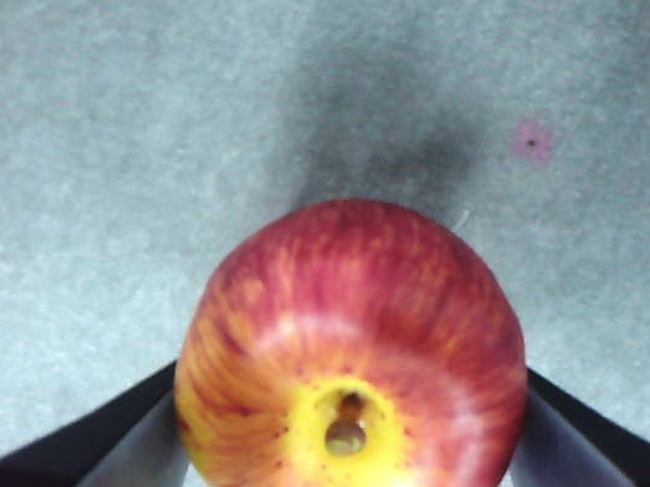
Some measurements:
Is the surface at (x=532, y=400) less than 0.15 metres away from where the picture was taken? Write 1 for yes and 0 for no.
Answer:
1
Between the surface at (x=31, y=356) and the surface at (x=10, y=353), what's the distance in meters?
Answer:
0.006 metres.
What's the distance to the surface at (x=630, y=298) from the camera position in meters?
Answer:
0.151 metres.
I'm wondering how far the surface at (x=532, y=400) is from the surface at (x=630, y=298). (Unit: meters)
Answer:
0.067 metres.
